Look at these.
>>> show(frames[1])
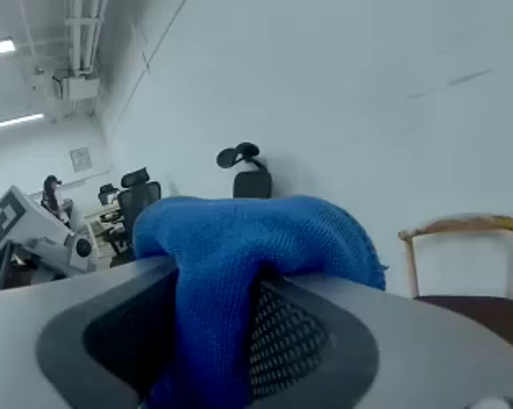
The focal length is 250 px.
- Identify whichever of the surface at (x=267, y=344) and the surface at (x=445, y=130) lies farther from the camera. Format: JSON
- {"answer": "surface at (x=445, y=130)"}
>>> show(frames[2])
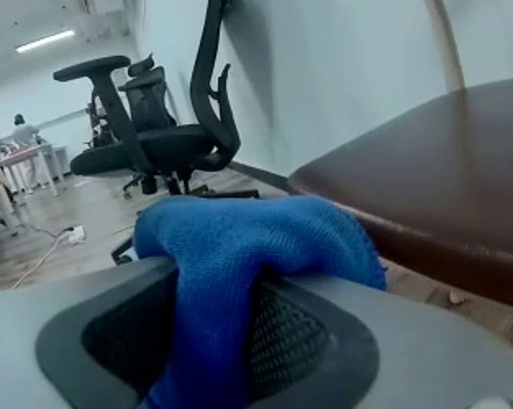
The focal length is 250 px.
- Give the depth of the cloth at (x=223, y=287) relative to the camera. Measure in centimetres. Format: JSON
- {"answer_cm": 8.9}
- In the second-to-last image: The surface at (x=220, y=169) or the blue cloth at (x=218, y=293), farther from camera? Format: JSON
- {"answer": "surface at (x=220, y=169)"}
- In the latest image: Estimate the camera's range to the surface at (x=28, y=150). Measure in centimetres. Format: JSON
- {"answer_cm": 247.0}
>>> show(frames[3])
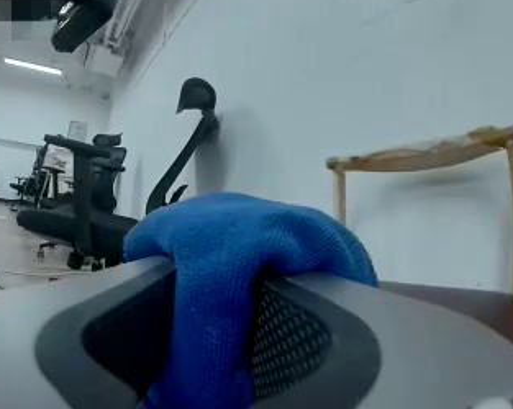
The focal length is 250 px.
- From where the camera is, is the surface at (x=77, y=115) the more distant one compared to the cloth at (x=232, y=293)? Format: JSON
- {"answer": true}
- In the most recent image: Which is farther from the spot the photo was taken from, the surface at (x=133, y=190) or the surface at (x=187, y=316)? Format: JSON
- {"answer": "surface at (x=133, y=190)"}
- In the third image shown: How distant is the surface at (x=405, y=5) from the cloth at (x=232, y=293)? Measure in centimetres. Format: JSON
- {"answer_cm": 79.1}
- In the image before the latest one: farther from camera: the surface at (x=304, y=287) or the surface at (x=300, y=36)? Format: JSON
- {"answer": "surface at (x=300, y=36)"}
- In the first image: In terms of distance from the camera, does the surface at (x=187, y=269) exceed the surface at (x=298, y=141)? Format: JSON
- {"answer": false}
